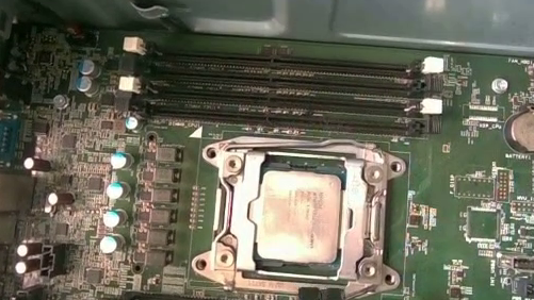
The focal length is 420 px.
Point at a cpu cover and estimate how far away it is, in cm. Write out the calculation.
Position in the image: (366, 204)
Edge pixels: (214, 211), (384, 221)
Span in pixels = sqrt((384 - 214)**2 + (221 - 211)**2) = 170 px
Physical span ~ 8.4 cm
Distance from the camera = focal length * physical span / span in pixels = 420 * 8.4 / 170 = 20.8 cm
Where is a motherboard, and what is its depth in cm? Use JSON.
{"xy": [466, 182], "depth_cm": 21.4}
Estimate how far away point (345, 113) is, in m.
0.22
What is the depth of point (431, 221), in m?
0.21
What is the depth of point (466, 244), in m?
0.21
